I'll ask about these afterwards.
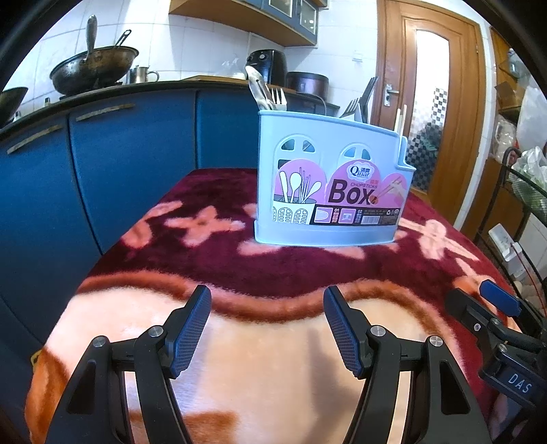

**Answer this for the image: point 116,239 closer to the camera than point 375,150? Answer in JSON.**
{"value": false}

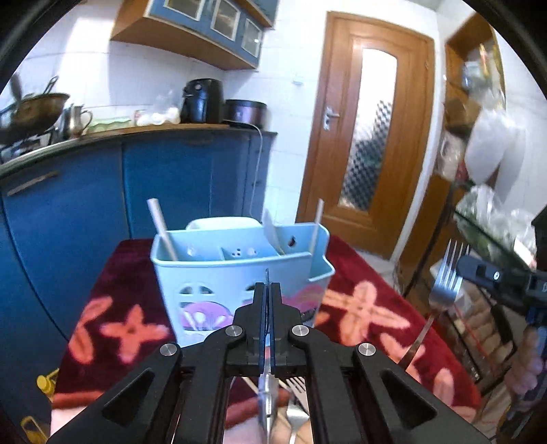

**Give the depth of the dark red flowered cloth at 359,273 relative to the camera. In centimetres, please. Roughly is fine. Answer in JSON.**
{"value_cm": 41}

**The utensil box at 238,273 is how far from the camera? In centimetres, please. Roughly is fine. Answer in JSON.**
{"value_cm": 18}

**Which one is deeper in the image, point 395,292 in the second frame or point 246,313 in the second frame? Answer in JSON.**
{"value": "point 395,292 in the second frame"}

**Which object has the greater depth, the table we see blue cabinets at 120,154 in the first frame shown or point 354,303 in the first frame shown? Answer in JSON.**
{"value": "table we see blue cabinets at 120,154 in the first frame shown"}

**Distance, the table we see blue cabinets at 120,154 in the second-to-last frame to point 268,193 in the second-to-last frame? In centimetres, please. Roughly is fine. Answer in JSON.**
{"value_cm": 45}

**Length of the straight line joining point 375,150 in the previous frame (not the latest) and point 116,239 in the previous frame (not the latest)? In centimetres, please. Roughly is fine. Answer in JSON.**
{"value_cm": 62}

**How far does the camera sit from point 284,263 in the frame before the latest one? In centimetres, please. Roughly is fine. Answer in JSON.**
{"value_cm": 20}

